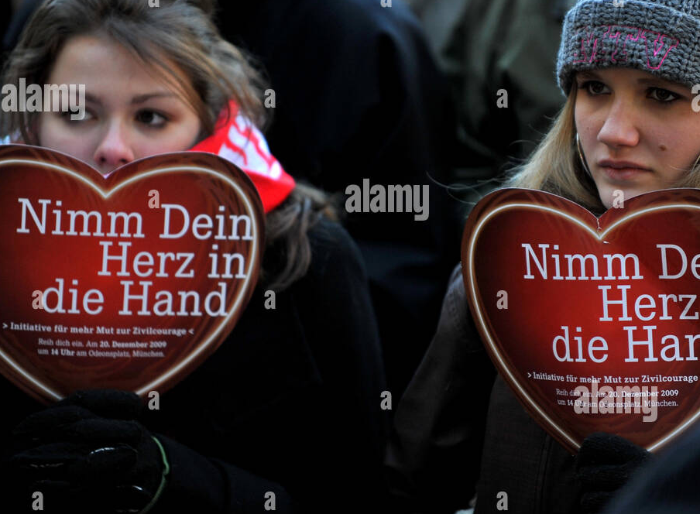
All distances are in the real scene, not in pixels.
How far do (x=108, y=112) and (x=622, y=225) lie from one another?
107 cm

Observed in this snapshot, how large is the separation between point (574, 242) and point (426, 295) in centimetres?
125

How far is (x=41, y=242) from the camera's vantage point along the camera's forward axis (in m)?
2.23

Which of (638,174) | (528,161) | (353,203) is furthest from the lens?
(353,203)

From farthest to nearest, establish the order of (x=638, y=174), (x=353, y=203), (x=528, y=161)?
(x=353, y=203) > (x=528, y=161) > (x=638, y=174)

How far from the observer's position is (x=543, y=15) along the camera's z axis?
345 cm

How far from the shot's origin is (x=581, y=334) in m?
2.07

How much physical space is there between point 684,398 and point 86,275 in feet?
3.67

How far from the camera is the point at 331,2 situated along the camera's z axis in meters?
3.54

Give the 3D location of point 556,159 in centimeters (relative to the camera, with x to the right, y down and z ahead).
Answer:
(42, -20, 235)

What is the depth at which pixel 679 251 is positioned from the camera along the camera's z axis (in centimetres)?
204

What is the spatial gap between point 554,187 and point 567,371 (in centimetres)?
44

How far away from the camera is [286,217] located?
253 cm

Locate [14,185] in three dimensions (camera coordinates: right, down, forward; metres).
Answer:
(-0.63, -0.14, 2.22)

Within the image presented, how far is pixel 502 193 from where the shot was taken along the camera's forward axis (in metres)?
2.10

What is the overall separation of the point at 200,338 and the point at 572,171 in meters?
0.81

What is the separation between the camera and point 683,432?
2.02m

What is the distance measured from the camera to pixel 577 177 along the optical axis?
232 cm

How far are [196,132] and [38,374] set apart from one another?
0.61 m

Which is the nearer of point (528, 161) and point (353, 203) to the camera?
point (528, 161)

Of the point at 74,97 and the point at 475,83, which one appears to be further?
the point at 475,83

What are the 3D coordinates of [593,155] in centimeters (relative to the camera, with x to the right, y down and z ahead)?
(46, -19, 219)
